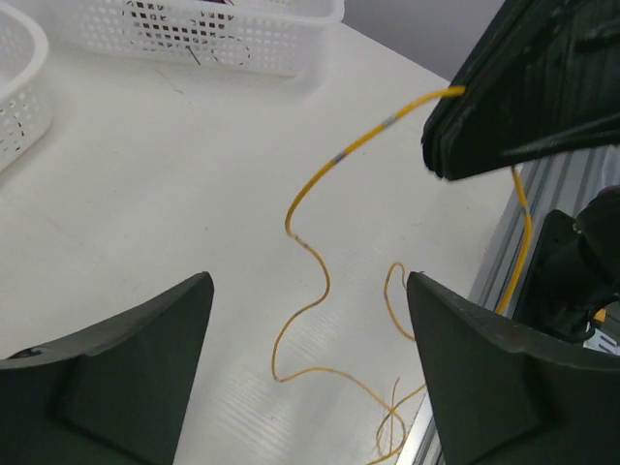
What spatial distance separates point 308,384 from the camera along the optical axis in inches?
12.74

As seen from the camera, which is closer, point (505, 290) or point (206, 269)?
point (206, 269)

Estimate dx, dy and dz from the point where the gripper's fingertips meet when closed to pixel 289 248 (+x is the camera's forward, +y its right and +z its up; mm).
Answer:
(235, -21, 7)

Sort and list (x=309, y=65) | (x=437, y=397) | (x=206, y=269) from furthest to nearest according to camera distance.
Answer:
(x=309, y=65) > (x=206, y=269) > (x=437, y=397)

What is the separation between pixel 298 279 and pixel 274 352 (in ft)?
0.240

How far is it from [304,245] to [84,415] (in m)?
0.322

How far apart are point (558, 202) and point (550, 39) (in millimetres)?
492

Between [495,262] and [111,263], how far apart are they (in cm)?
39.6

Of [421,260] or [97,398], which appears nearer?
[97,398]

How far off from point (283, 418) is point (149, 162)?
29.1 cm

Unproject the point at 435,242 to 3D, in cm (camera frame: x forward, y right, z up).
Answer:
(42.1, 13.7, -0.5)

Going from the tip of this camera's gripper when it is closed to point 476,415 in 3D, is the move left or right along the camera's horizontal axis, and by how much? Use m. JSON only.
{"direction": "right", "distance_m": 0.041}

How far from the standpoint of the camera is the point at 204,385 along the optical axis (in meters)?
0.309

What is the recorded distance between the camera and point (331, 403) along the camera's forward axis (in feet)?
1.049

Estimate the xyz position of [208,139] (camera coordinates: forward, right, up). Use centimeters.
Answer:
(43.6, -11.9, 11.4)

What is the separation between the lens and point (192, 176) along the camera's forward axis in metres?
0.406

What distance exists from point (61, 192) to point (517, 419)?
42.1cm

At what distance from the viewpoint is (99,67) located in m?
0.460

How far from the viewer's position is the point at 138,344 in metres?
0.089

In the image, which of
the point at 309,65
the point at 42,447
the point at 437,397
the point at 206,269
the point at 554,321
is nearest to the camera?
the point at 42,447

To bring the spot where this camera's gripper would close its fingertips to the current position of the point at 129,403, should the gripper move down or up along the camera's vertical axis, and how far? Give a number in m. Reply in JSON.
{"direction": "down", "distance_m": 0.020}

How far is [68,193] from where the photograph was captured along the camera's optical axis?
371 millimetres

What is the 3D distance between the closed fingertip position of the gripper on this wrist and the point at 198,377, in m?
0.209

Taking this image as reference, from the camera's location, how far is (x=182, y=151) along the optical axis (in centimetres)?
42.0

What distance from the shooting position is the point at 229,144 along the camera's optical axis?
1.433ft

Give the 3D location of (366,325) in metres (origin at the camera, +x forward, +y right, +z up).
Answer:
(0.359, 0.052, -0.082)

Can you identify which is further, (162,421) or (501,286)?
(501,286)
